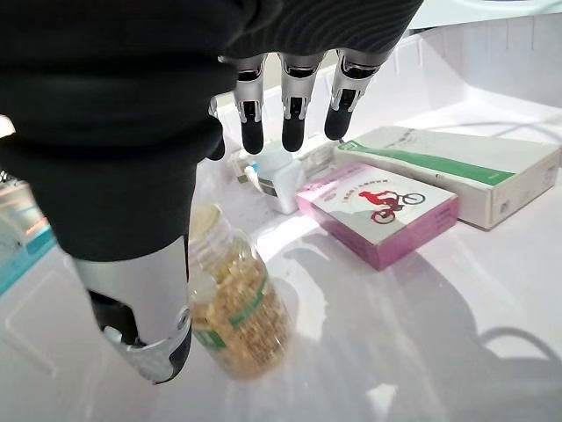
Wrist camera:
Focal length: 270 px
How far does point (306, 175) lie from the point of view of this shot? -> 33.7 cm
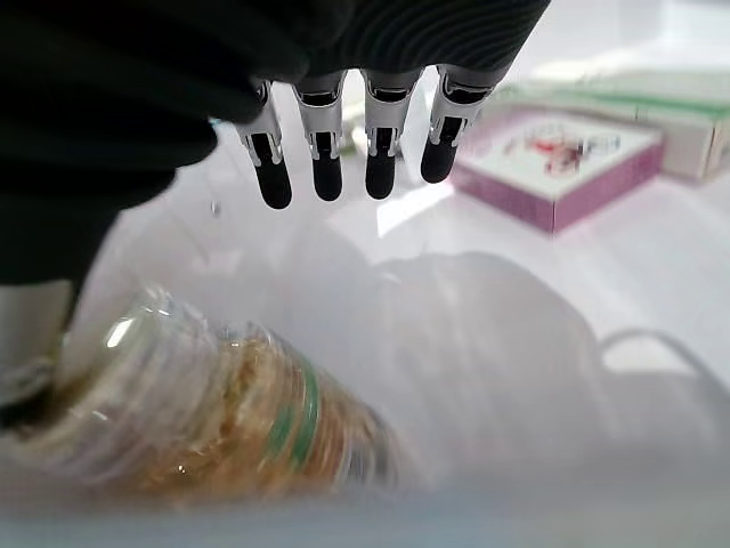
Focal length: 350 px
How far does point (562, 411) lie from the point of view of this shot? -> 12.2 cm
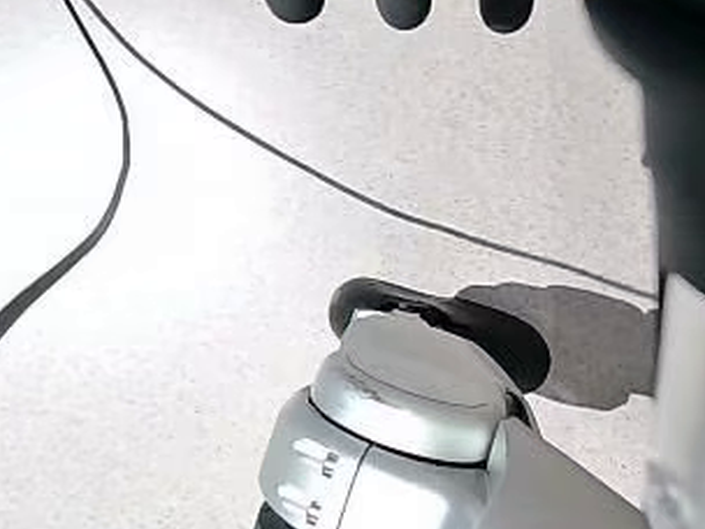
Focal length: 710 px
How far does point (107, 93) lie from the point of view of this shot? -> 62.0 cm
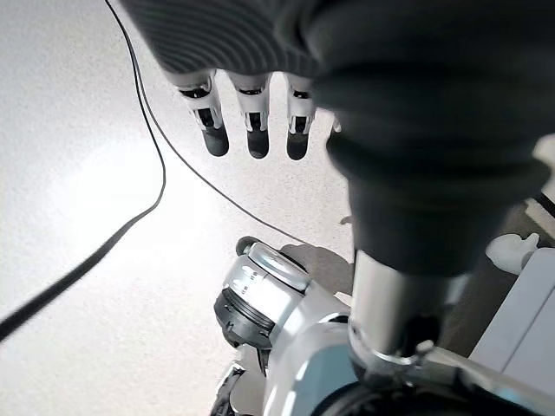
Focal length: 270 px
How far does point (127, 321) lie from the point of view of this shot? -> 58.7 cm
